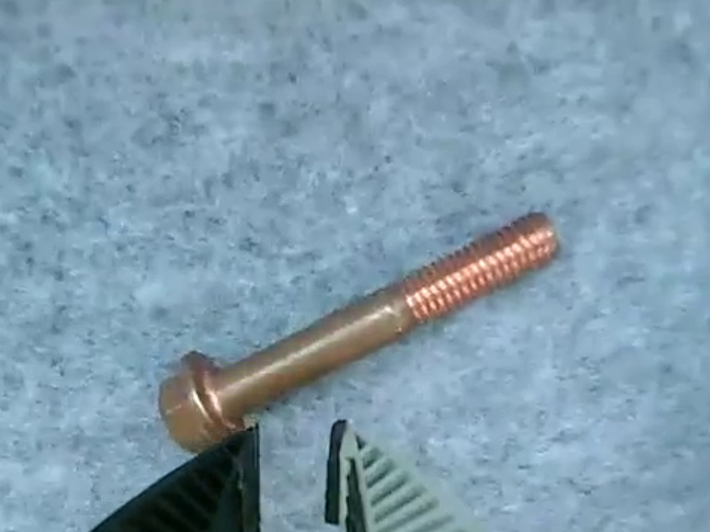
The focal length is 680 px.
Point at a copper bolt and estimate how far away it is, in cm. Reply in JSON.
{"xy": [354, 331], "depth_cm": 12.0}
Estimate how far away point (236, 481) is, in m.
0.115
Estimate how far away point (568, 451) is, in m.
0.136
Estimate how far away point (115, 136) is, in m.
0.112
